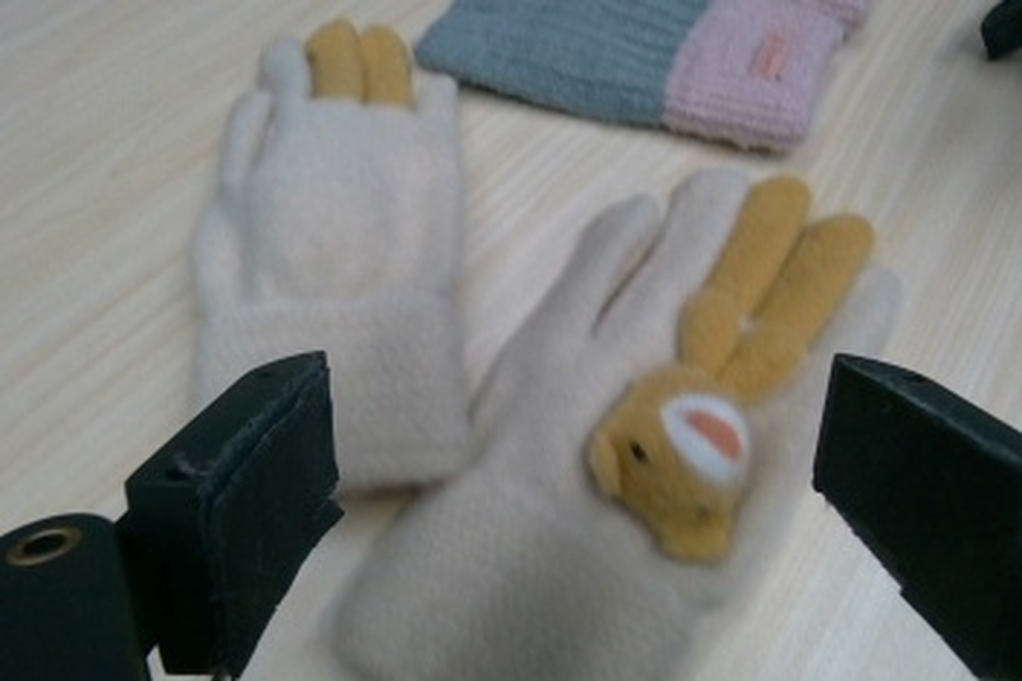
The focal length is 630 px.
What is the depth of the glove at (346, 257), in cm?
18.5
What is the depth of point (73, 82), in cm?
25.5
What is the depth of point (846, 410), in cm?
8.8
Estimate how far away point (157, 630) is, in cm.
6.4
